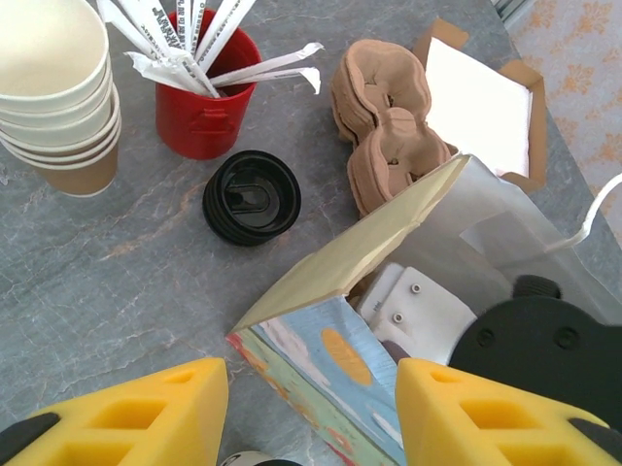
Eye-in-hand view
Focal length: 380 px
### To reach the black lid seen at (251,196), what x, y, z offset in cm should be added to the fingertip position? Axes are the camera's: x right, y down, z forward.
(-5.7, -7.3, 29.4)

### Locate the cup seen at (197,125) in 3D relative to the camera. Output x, y, z in cm, where the axes are x right, y down, z forward.
(-10.1, -10.1, 35.6)

